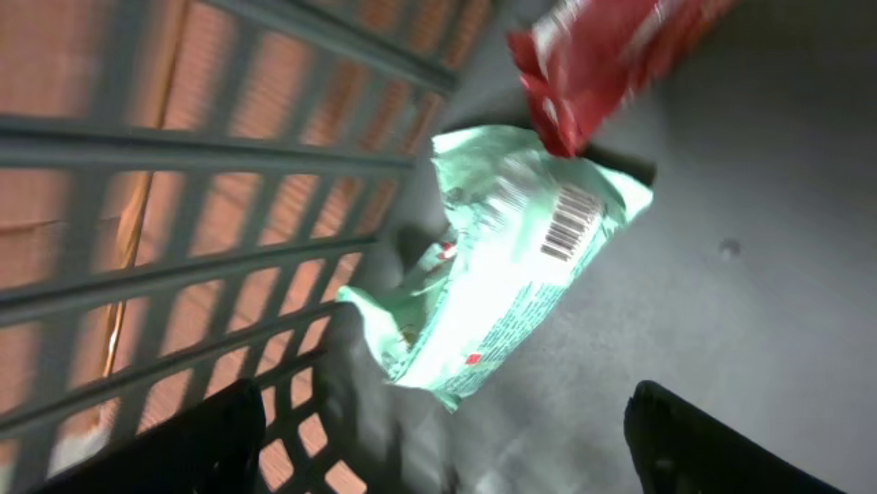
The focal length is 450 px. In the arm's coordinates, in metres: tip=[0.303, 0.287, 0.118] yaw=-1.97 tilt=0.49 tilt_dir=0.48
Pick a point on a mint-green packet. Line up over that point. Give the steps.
Mint-green packet: at (514, 268)
Where the gripper would land: (507, 323)
Gap right in the picture: about 0.002 m
Gap up in the picture: about 0.019 m
Picture right, in the arm's axes = (cos(yaw), sin(yaw)) = (cos(-1.97), sin(-1.97)) = (-0.389, -0.921)
Picture up, in the arm's axes = (-sin(yaw), cos(yaw)) = (0.921, -0.389)
Move = gap right * picture right + gap up * picture up = 0.002 * (-0.389, -0.921) + 0.019 * (0.921, -0.389) = (0.017, -0.009) m
Goal = tip + move = (0.303, 0.287) + (0.017, -0.009) = (0.320, 0.278) m
Length of the move = sqrt(0.017^2 + (-0.009)^2) = 0.019 m
Lined up to begin with (within 0.02 m)? 0.019 < 0.02, so yes
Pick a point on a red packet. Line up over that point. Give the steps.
Red packet: at (602, 55)
Where the gripper would land: (507, 323)
Gap right in the picture: about 0.024 m
Gap up in the picture: about 0.087 m
Picture right, in the arm's axes = (cos(yaw), sin(yaw)) = (cos(-1.97), sin(-1.97)) = (-0.389, -0.921)
Picture up, in the arm's axes = (-sin(yaw), cos(yaw)) = (0.921, -0.389)
Move = gap right * picture right + gap up * picture up = 0.024 * (-0.389, -0.921) + 0.087 * (0.921, -0.389) = (0.071, -0.056) m
Goal = tip + move = (0.303, 0.287) + (0.071, -0.056) = (0.374, 0.231) m
Length of the move = sqrt(0.071^2 + (-0.056)^2) = 0.090 m
Lined up to begin with (within 0.02 m)? 0.090 >= 0.02, so no
